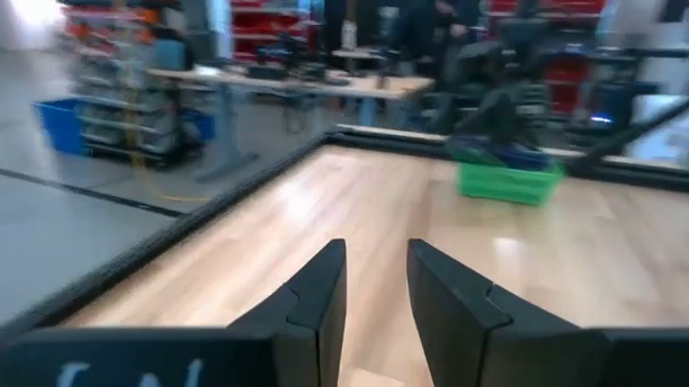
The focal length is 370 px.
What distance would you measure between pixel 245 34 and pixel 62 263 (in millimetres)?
3913

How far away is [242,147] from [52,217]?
1580 mm

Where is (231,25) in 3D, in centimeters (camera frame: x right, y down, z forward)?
(-149.9, -222.8, 481.2)

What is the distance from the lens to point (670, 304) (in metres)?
0.357

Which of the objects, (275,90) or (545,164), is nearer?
(545,164)

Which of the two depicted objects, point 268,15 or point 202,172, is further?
point 268,15

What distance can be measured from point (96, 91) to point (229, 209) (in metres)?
3.117

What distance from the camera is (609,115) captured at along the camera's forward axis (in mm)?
3226

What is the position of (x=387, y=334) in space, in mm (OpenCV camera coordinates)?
(38, 123, 315)

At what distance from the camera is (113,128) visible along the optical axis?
118.02 inches

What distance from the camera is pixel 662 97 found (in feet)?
9.498

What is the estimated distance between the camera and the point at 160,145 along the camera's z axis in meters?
2.863

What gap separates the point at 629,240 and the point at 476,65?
0.303m

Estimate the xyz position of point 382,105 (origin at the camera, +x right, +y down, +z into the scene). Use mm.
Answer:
(220, -516, 2131)

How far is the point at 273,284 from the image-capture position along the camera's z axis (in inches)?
14.75

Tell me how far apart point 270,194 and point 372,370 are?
1.150 ft

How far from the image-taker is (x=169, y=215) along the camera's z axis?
2.248m

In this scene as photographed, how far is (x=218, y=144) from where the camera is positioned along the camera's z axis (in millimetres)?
3390

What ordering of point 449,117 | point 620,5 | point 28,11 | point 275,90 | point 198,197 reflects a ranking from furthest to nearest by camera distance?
point 28,11
point 620,5
point 198,197
point 275,90
point 449,117

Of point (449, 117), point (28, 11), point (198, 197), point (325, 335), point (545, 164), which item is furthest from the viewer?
point (28, 11)

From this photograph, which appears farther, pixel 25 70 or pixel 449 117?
pixel 25 70

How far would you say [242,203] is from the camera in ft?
1.778

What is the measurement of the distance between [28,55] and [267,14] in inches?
119.49
